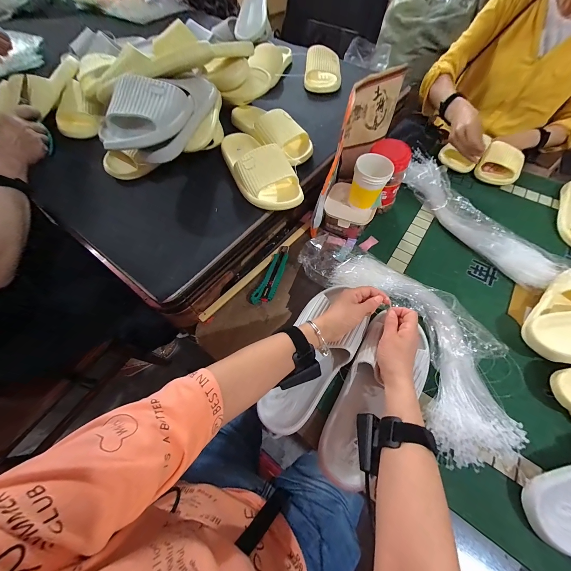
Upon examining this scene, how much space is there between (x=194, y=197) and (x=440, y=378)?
1.849ft

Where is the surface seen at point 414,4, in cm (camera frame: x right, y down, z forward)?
(74.7, -163.3, 142.3)

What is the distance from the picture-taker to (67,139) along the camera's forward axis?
1.911 ft

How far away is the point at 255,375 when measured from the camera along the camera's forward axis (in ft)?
0.970

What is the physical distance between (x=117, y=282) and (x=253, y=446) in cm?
61.9

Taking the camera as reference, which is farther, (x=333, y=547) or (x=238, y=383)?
(x=333, y=547)

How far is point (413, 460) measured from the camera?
10.42 inches

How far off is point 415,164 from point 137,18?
50.41 inches

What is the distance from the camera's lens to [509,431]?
356 mm

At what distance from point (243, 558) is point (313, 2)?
181.0 cm

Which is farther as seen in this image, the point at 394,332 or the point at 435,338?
the point at 435,338

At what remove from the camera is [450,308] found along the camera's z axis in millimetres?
443

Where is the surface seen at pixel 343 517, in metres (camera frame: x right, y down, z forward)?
(0.099, 0.394, 0.416)

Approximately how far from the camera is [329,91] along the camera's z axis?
2.314 ft

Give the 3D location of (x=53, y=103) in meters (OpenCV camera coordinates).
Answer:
(-0.532, -0.416, 0.561)

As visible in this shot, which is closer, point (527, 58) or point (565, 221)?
point (565, 221)

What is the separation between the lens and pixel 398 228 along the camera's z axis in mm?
596

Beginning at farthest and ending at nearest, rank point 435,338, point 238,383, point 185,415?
point 435,338
point 238,383
point 185,415

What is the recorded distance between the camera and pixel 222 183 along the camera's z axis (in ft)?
1.674

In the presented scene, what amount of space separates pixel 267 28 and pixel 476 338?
1048 millimetres

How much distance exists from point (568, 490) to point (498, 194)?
65.4cm

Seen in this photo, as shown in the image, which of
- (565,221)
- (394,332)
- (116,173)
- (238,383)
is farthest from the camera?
(565,221)

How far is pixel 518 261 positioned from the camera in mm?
504
